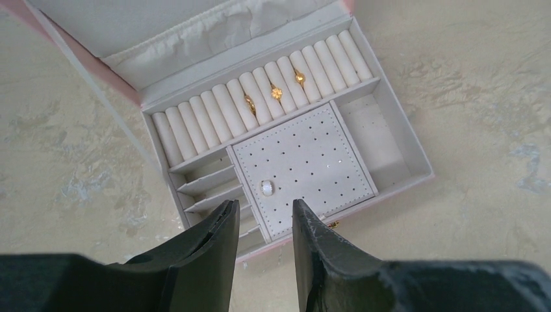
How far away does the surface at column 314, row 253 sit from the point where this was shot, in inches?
approx. 3.1 in
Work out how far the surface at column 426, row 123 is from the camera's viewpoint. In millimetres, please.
approx. 329 mm
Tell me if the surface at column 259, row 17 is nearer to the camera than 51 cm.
yes
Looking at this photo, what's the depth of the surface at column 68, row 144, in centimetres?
approx. 35.5 cm
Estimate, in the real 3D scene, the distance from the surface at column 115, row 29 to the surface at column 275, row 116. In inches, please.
approx. 5.8 in
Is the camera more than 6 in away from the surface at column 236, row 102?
yes
